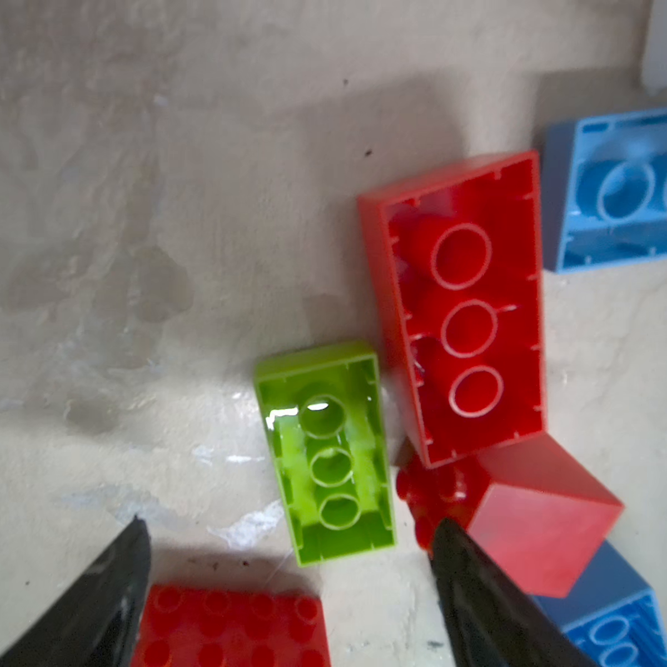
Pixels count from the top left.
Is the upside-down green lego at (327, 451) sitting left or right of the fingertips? Right.
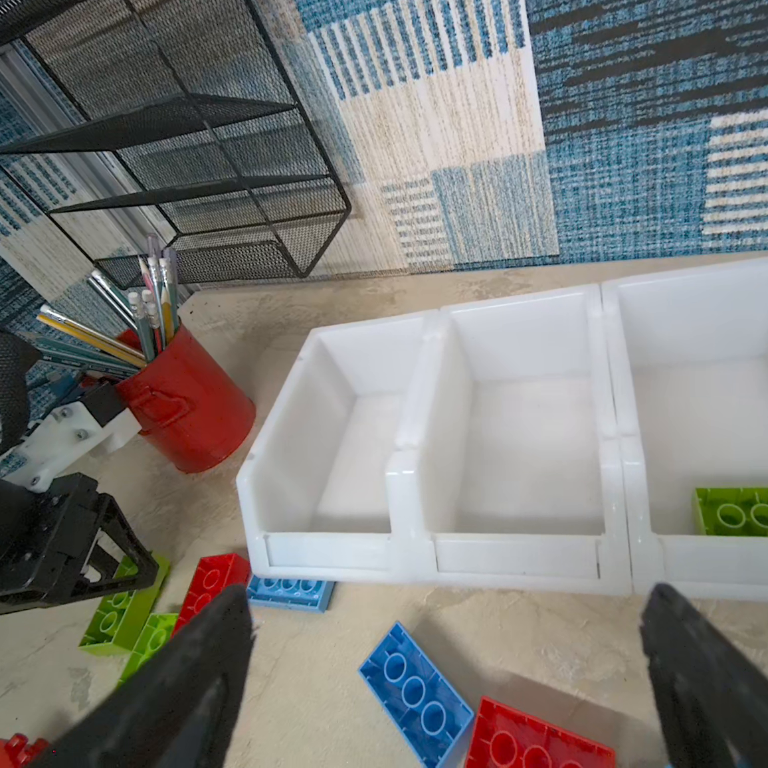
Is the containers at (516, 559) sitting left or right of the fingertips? Right.
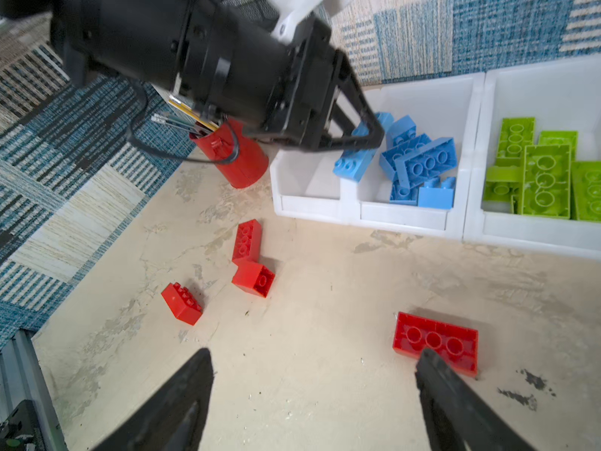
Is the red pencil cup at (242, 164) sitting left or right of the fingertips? Left.
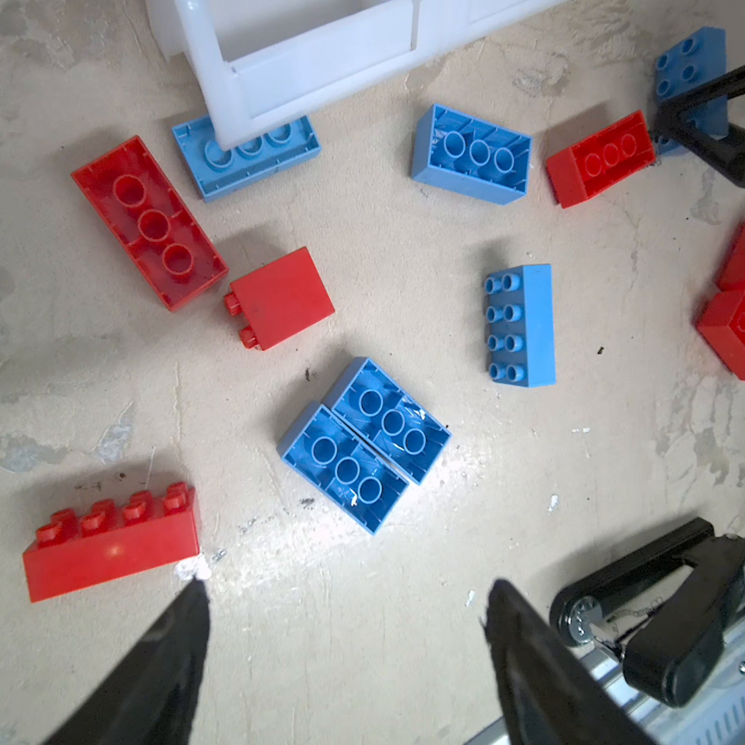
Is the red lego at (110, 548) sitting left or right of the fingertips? Left.
